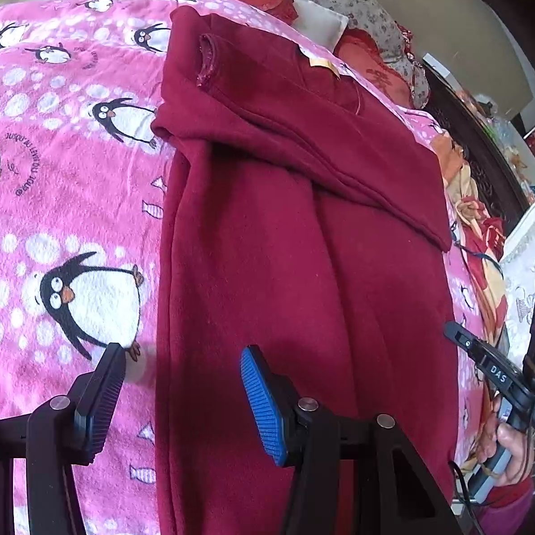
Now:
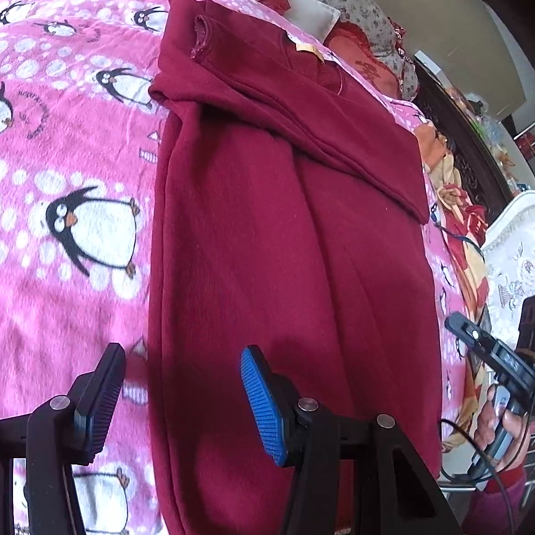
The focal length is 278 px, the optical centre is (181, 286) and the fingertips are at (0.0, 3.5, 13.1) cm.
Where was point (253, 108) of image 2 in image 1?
[268, 142]
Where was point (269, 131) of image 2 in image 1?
[286, 168]
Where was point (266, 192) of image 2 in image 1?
[283, 246]
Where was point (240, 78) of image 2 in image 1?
[253, 107]
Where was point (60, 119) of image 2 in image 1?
[53, 167]
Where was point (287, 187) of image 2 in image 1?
[306, 238]
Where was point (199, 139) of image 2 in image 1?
[209, 188]
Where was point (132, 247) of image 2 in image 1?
[136, 325]
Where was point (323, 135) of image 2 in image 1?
[343, 165]
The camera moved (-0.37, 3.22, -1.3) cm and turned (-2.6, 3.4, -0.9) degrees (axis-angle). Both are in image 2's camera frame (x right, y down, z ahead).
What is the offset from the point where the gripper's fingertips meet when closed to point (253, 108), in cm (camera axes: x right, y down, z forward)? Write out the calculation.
In image 1: (268, 142)
Lens distortion: too large to triangulate
Estimated depth ≈ 17.3 cm
Right of the camera ≈ 5.4 cm
Down from the camera ≈ -13.4 cm
From the fingertips = (right, down, depth) - fingertips = (5.4, -13.4, 17.3) - (0.0, 3.5, 13.1) = (5.4, -16.9, 4.2) cm
If I closed now, would that point be between the fingertips? no
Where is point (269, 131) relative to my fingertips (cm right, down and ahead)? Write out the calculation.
In image 1: (286, 168)
Lens distortion: too large to triangulate
Estimated depth ≈ 18.8 cm
Right of the camera ≈ 6.9 cm
Down from the camera ≈ -12.3 cm
From the fingertips = (right, down, depth) - fingertips = (6.9, -12.3, 18.8) - (0.0, 3.5, 13.1) = (6.9, -15.8, 5.7) cm
If I closed now, would that point be between the fingertips? no
